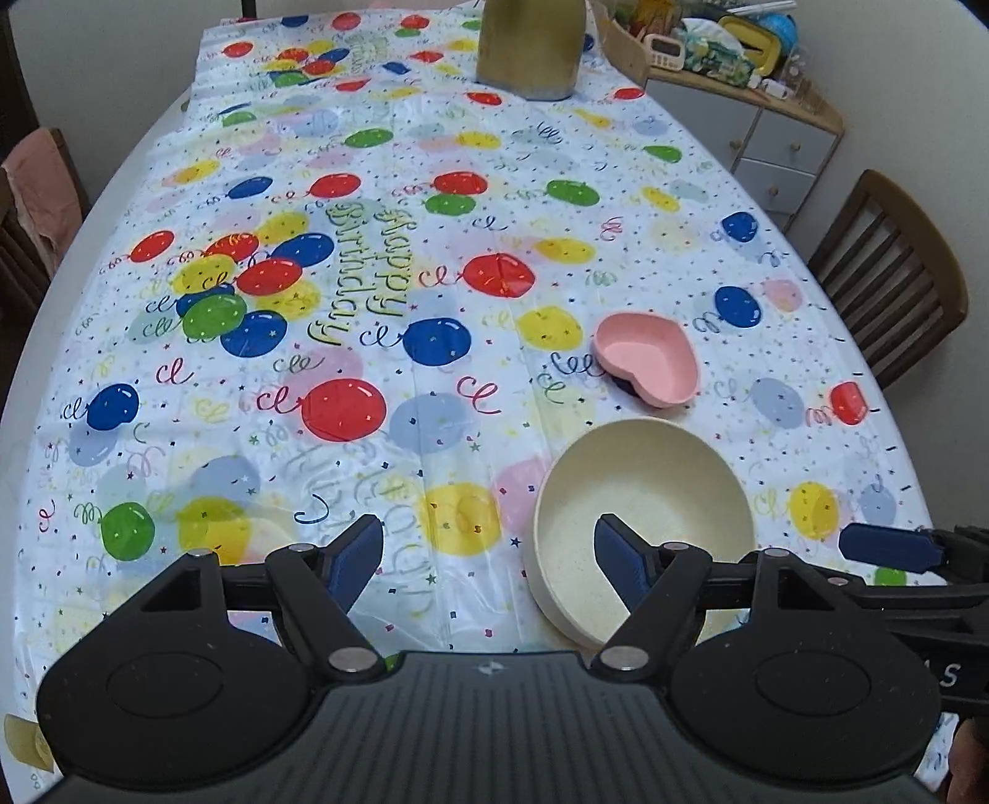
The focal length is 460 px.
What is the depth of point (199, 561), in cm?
8.3
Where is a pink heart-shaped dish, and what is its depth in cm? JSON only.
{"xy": [646, 359], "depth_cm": 30.0}
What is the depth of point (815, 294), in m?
0.373
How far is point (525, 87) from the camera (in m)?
0.495
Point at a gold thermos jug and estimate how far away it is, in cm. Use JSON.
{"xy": [529, 49], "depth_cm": 45.0}
